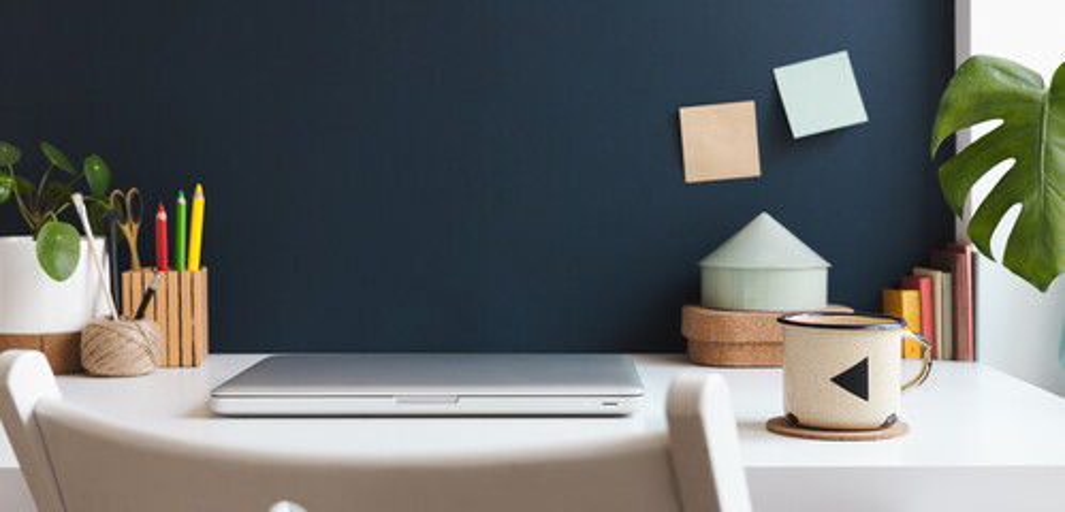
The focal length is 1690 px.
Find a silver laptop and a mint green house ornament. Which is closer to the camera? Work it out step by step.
Silver laptop: at (434, 385), depth ≈ 128.0 cm
Mint green house ornament: at (765, 272), depth ≈ 147.2 cm
Compare the depths: 128.0 < 147.2
Answer: silver laptop
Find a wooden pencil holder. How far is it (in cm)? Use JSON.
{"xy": [173, 312], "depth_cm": 148.1}
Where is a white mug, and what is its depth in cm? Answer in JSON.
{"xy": [846, 370], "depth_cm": 120.3}
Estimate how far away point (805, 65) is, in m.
1.557
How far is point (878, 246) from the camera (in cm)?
157.8
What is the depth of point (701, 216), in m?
1.576
